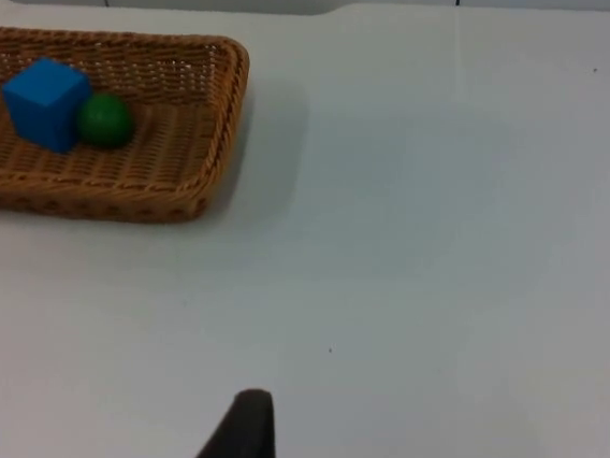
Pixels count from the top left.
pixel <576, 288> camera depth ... 476 mm
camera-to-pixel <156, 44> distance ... 587 mm
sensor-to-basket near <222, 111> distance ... 535 mm
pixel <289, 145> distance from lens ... 593 mm
